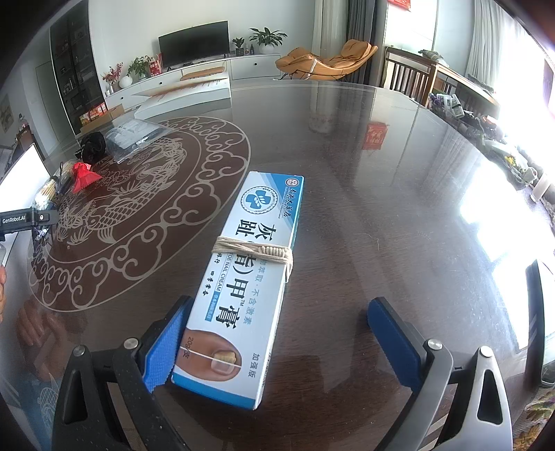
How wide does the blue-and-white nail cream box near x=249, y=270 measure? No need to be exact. Something like 4 cm.
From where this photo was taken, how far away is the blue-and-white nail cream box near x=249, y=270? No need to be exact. I'd say 9 cm.
